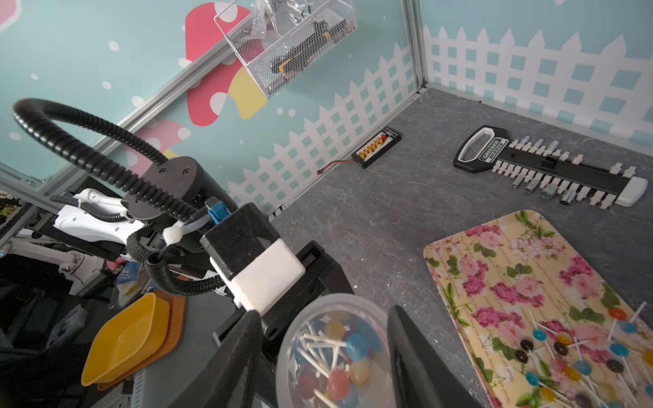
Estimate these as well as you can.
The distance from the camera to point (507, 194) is 47.1 cm.
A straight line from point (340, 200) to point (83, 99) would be 62.0 cm long.
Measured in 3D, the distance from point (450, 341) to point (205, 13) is 76.6 cm.
